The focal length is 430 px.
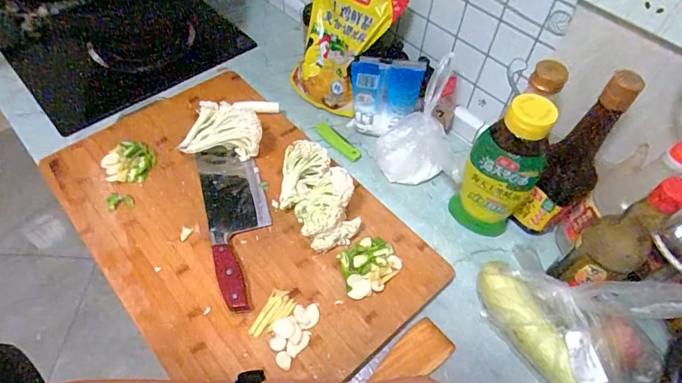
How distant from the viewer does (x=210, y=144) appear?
2.201 feet

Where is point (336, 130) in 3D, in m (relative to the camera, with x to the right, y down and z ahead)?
(-0.007, -0.113, 0.788)

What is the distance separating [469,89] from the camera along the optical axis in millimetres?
724

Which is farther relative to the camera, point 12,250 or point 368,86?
point 12,250

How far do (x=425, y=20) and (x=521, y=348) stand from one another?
51.6 centimetres

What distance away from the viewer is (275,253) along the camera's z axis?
0.602 m

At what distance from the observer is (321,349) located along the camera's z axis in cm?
52.9

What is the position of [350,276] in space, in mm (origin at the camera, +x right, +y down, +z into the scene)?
(13, 113, 573)

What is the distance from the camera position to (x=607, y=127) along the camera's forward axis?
1.635 ft

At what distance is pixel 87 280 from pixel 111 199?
953 mm

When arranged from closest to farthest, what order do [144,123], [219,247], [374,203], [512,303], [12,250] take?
1. [512,303]
2. [219,247]
3. [374,203]
4. [144,123]
5. [12,250]

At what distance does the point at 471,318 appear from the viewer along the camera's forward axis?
576mm

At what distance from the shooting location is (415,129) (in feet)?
2.118

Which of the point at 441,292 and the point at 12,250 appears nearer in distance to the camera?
the point at 441,292

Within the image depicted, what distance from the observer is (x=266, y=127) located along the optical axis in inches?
28.92

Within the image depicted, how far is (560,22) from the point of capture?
1.827 ft

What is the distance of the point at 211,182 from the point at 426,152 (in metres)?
0.342

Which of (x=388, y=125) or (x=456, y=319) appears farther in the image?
(x=388, y=125)

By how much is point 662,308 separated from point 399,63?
1.532ft

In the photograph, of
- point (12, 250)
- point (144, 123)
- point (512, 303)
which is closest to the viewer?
point (512, 303)

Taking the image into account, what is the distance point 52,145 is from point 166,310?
39.2cm

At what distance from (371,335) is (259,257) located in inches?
7.25

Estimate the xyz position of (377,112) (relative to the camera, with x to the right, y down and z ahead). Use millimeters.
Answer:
(62, -136, 738)
